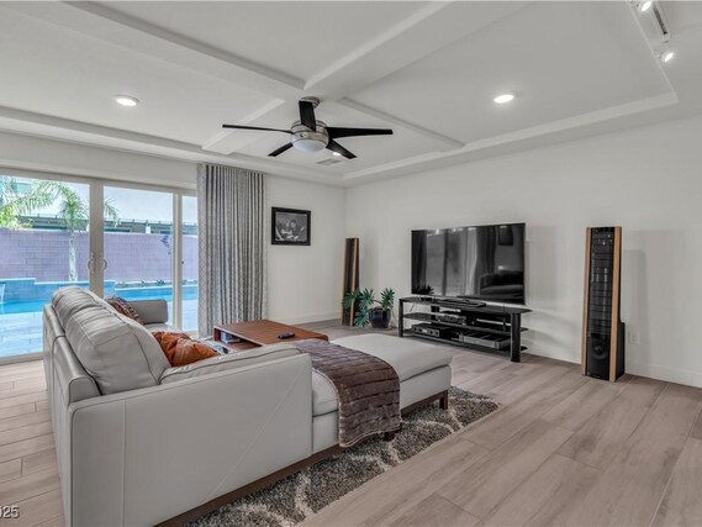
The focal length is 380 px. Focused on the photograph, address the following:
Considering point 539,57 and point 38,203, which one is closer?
point 539,57

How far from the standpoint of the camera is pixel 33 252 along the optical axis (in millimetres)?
3991

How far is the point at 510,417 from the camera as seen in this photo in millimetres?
2644

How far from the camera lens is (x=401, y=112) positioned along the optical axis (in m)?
3.42

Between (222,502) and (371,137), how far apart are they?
3.57 metres

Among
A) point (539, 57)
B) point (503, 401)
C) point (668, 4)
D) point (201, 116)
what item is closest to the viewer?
point (668, 4)

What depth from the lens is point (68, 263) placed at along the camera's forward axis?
4175 millimetres

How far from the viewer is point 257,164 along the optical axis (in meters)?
5.06

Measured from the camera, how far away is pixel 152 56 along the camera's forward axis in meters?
2.35

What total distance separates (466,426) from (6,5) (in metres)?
3.48

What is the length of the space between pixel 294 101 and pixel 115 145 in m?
2.40

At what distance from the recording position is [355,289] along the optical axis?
239 inches

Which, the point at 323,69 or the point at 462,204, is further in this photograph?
the point at 462,204

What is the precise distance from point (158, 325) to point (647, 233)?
15.8 feet

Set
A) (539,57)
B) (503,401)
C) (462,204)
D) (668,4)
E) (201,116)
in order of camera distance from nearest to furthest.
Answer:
(668,4) → (539,57) → (503,401) → (201,116) → (462,204)

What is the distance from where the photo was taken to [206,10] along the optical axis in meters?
1.99

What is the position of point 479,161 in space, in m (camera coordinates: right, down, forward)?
(1.62, -1.29, 4.79)

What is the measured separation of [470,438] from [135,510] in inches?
71.8

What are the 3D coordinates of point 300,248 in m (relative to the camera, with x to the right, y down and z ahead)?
(-0.82, -0.24, 6.08)

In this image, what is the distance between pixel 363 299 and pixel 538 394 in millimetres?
3059

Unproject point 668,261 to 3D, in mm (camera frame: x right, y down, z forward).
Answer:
(2824, -22, 3417)

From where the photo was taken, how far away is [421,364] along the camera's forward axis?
2.53 m

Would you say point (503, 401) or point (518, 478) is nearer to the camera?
point (518, 478)
